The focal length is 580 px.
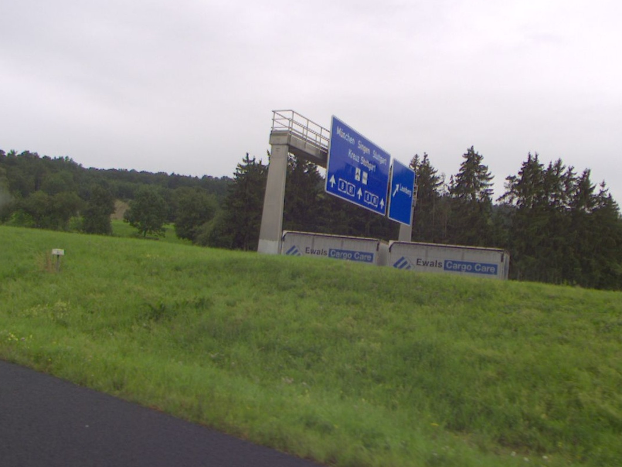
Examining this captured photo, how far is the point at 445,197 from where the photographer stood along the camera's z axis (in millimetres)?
78570

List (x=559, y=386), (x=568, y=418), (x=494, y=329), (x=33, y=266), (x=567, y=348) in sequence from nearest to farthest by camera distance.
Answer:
1. (x=568, y=418)
2. (x=559, y=386)
3. (x=567, y=348)
4. (x=494, y=329)
5. (x=33, y=266)

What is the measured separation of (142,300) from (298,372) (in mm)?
5508

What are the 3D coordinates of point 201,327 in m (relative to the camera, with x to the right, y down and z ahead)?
(-2.03, 1.68, 10.69)

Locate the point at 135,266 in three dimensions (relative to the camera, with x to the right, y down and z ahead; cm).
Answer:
(-517, 94, 1718)

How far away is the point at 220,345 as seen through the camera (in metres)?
9.98

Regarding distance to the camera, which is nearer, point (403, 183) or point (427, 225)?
point (403, 183)

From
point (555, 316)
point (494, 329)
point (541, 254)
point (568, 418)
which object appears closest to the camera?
point (568, 418)

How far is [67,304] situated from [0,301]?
211 centimetres

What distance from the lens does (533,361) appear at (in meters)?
8.72

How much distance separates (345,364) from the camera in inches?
356

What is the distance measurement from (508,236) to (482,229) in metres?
3.93

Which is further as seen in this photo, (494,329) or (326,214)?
(326,214)

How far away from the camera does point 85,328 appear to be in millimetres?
11104

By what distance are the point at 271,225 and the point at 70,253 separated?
437 inches

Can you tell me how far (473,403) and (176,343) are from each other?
17.2ft

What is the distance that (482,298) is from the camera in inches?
512

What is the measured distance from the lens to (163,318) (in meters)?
11.5

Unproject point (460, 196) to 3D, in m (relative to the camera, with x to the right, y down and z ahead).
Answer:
(20.47, -4.75, 79.19)

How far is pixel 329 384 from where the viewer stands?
8.28 metres

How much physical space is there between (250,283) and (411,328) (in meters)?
5.35

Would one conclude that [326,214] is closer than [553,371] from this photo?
No

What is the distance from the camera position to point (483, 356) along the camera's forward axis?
9061 mm
